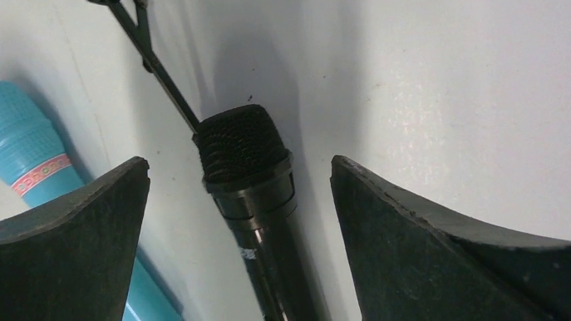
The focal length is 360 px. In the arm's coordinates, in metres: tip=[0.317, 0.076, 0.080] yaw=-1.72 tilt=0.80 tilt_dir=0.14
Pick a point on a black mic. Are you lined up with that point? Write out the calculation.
Black mic: at (246, 156)
Going straight down, the gripper lands at: (253, 152)
Error right in the picture ≈ -0.003 m
Error up in the picture ≈ -0.002 m
Picture right, in the arm's axes = (cos(yaw), sin(yaw)) = (cos(-1.72), sin(-1.72)) = (-0.149, -0.989)
Picture up, in the arm's axes = (-sin(yaw), cos(yaw)) = (0.989, -0.149)
Move = error right × picture right + error up × picture up = -0.003 × (-0.149, -0.989) + (-0.002) × (0.989, -0.149) = (-0.002, 0.003) m
New position = tip + move = (0.317, 0.076) + (-0.002, 0.003) = (0.315, 0.079) m
Length of the move = √((-0.002)² + 0.003²) = 0.004 m
Lined up (within 0.02 m)? 0.004 < 0.02, so yes
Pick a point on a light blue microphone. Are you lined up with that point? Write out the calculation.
Light blue microphone: at (16, 140)
Going straight down, the gripper lands at: (253, 152)
Error right in the picture ≈ -0.148 m
Error up in the picture ≈ -0.002 m
Picture right, in the arm's axes = (cos(yaw), sin(yaw)) = (cos(-1.72), sin(-1.72)) = (-0.149, -0.989)
Picture up, in the arm's axes = (-sin(yaw), cos(yaw)) = (0.989, -0.149)
Move = error right × picture right + error up × picture up = -0.148 × (-0.149, -0.989) + (-0.002) × (0.989, -0.149) = (0.020, 0.147) m
New position = tip + move = (0.317, 0.076) + (0.020, 0.147) = (0.337, 0.223) m
Length of the move = √(0.020² + 0.147²) = 0.148 m
Lined up (within 0.02 m)? 0.148 ≥ 0.02, so no
